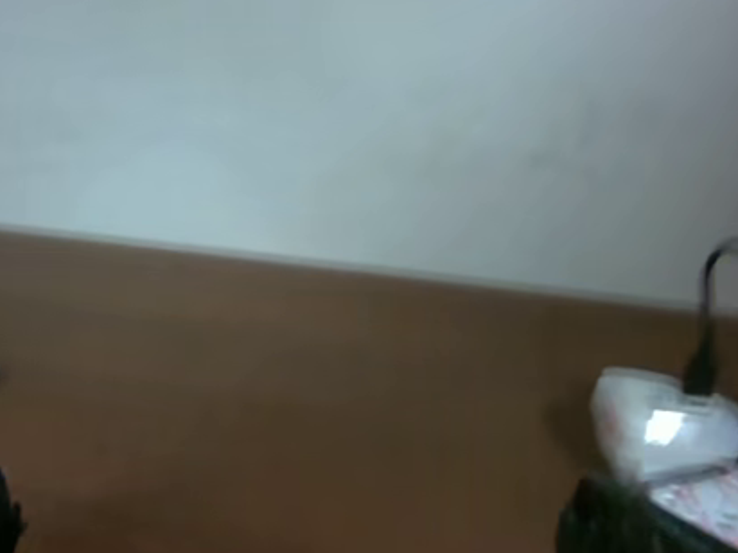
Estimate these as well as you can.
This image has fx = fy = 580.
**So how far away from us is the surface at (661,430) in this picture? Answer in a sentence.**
The depth of the surface at (661,430) is 13.9 inches.

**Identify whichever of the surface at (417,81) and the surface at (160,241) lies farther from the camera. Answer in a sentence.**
Of the two, the surface at (417,81) and the surface at (160,241), the farther is the surface at (160,241).

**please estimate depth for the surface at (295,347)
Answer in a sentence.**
In camera coordinates, the surface at (295,347) has a depth of 19.3 inches.

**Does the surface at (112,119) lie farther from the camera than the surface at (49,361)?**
Yes.

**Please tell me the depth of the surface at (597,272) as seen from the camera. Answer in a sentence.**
The scene depth at the surface at (597,272) is 24.8 inches.

